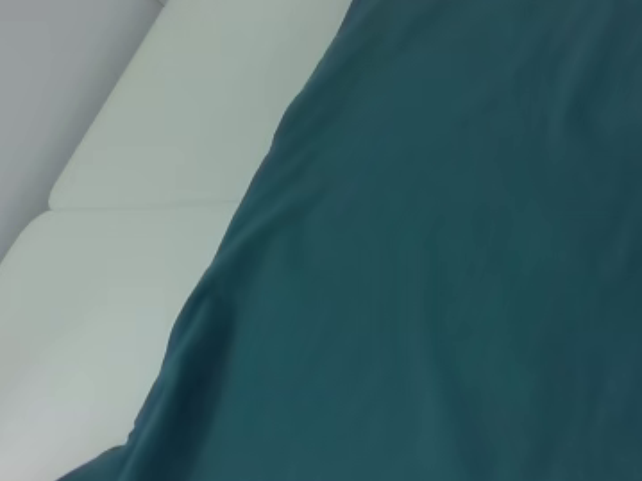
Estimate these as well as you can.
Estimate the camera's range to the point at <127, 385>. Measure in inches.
around 24.5in
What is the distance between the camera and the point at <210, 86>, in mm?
around 790mm
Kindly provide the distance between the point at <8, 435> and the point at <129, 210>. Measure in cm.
around 17.7cm
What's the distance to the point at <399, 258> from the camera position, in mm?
around 535mm
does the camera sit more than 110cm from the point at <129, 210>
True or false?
false
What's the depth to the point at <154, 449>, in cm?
around 54.7cm
